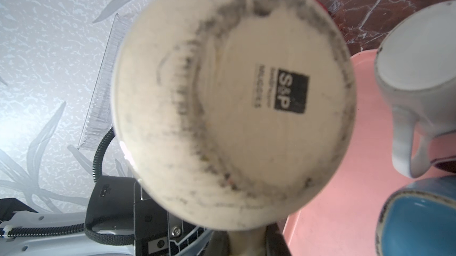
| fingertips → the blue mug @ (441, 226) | 3.7 inches. |
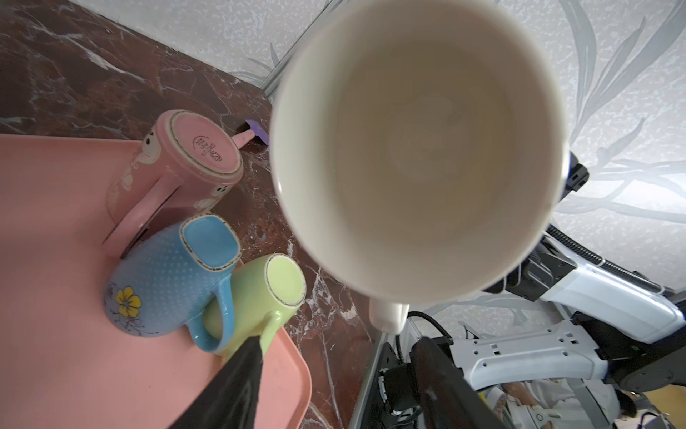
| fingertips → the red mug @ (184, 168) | 8.0 inches. |
